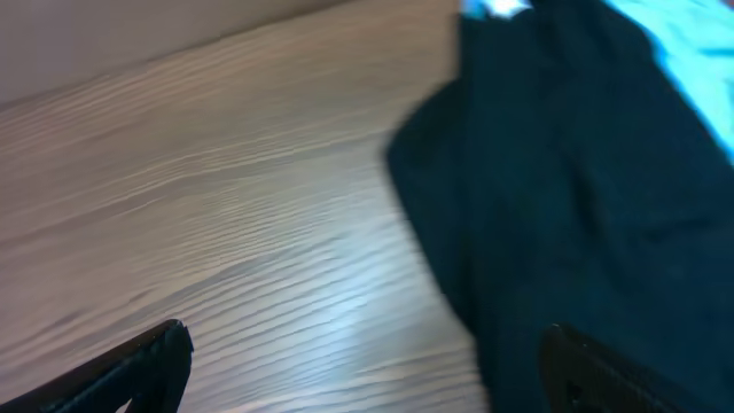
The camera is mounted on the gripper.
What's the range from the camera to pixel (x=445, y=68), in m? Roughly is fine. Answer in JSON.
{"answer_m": 0.39}
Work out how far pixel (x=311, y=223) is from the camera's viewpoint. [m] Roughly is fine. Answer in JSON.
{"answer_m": 0.35}
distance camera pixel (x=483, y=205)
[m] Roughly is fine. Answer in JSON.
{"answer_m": 0.33}
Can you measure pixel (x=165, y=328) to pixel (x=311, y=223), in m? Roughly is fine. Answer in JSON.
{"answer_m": 0.27}
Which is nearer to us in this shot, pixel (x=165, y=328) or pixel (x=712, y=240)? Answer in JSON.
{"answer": "pixel (x=165, y=328)"}
